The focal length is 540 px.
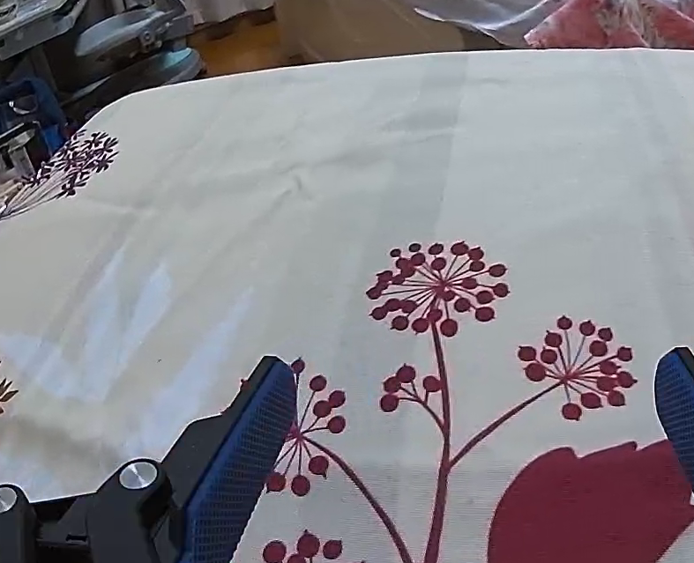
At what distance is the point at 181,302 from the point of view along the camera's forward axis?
241 millimetres

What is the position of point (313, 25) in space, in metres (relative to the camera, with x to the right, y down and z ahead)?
(-0.148, -0.868, 1.720)

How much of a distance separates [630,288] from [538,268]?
0.039 m

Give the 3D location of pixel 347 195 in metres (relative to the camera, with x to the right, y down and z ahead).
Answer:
(0.000, -0.044, 0.275)

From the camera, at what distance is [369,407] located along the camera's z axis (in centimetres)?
18.3

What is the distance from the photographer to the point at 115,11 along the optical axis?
7.232 feet

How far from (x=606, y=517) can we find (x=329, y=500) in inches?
3.28

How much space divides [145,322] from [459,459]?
152 mm

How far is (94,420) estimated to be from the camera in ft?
0.661

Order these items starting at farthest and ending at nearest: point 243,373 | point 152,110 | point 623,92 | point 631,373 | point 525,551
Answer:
point 152,110 > point 623,92 > point 243,373 > point 631,373 > point 525,551

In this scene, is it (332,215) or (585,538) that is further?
(332,215)

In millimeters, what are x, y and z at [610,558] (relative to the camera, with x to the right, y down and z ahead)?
(68, 81, 125)

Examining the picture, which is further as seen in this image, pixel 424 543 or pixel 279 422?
pixel 424 543

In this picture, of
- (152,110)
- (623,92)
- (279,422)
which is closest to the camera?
(279,422)

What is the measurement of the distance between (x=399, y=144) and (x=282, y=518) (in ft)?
0.701

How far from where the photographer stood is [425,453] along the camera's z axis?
165 mm

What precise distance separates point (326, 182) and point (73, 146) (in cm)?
26.0

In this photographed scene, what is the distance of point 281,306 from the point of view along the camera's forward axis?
227mm

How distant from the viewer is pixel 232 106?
0.389 m

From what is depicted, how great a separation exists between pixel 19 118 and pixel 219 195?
1.727 meters

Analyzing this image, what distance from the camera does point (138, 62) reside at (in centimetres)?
207.5

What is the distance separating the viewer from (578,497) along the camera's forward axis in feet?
0.465

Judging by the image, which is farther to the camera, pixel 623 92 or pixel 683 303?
pixel 623 92
